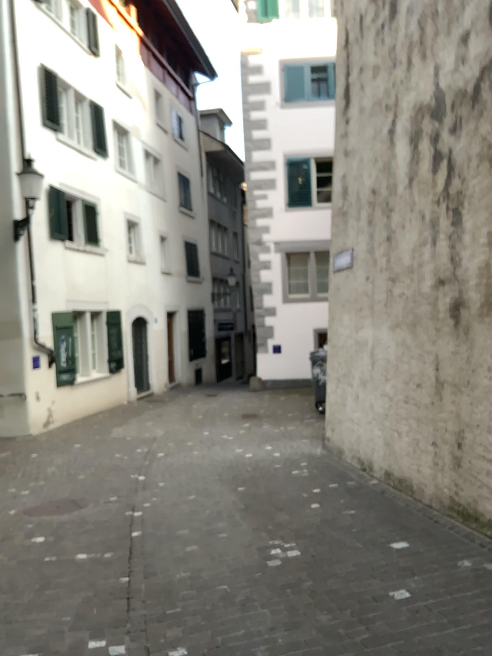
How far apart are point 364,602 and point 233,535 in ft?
5.16

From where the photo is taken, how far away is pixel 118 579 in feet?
12.3

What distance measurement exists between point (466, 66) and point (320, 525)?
3.74 meters

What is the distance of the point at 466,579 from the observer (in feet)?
10.8

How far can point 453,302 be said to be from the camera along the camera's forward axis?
4.38 meters

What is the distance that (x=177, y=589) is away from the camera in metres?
3.50

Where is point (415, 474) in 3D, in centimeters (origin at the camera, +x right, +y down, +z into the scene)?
(149, 134, 486)

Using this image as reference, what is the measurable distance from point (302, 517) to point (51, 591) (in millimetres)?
2094

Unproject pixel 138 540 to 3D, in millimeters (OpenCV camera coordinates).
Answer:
(-880, 1816, 4582)

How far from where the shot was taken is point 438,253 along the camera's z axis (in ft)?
14.8

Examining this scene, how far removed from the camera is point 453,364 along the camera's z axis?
172 inches

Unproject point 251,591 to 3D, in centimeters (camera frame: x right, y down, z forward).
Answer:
(4, 164, 336)

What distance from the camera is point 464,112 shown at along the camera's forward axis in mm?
4191

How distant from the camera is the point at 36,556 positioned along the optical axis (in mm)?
4344

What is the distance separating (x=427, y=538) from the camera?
4043 mm
